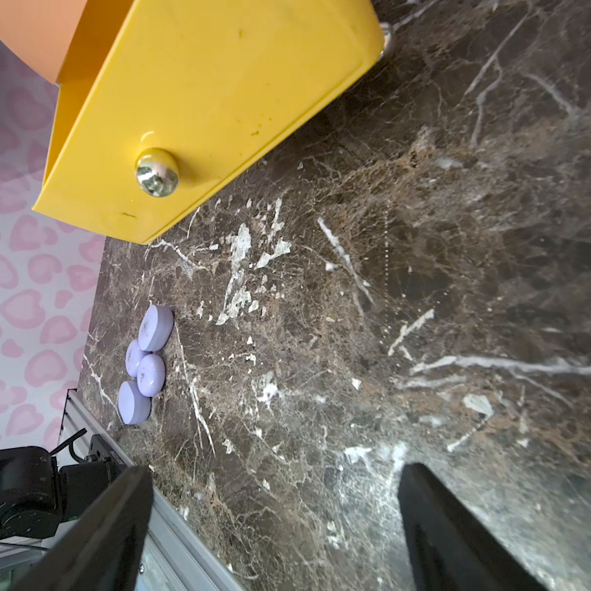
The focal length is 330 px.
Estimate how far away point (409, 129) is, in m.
0.23
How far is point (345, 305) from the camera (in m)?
0.24
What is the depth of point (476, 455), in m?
0.17
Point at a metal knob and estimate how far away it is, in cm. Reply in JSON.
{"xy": [157, 169], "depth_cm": 16.4}
